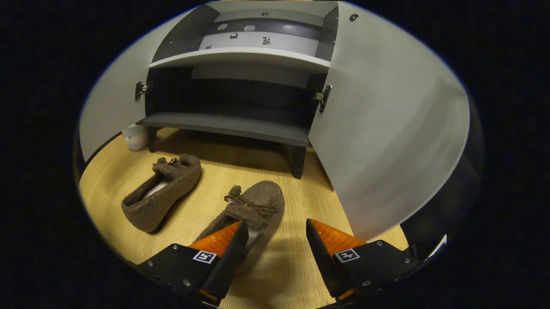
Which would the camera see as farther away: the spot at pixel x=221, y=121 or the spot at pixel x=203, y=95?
the spot at pixel x=203, y=95
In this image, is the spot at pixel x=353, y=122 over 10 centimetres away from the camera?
yes
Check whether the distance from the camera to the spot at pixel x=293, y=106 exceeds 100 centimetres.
no
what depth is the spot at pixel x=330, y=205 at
28.9 centimetres
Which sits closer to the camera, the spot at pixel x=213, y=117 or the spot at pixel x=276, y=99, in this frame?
the spot at pixel x=213, y=117
